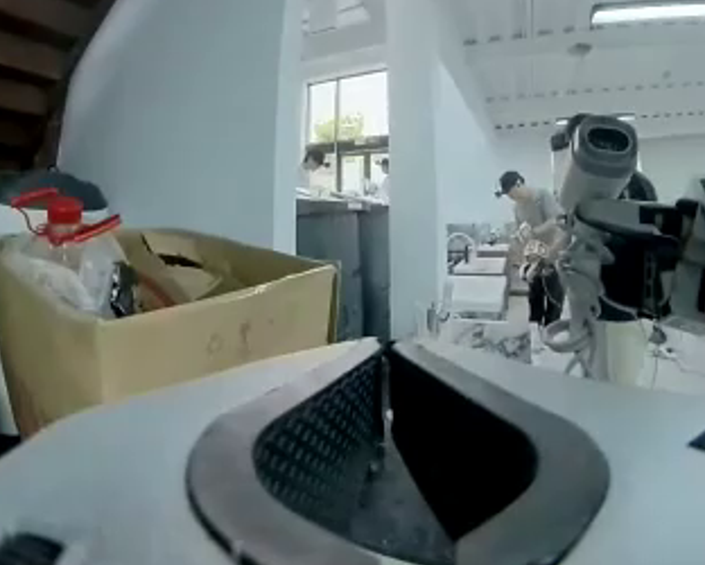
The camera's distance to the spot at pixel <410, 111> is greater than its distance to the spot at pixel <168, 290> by 2.4 ft.
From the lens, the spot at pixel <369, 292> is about 5.8 ft away.
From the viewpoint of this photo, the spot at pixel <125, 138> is 4.0 ft away.
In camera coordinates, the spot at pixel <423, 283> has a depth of 5.4 ft.
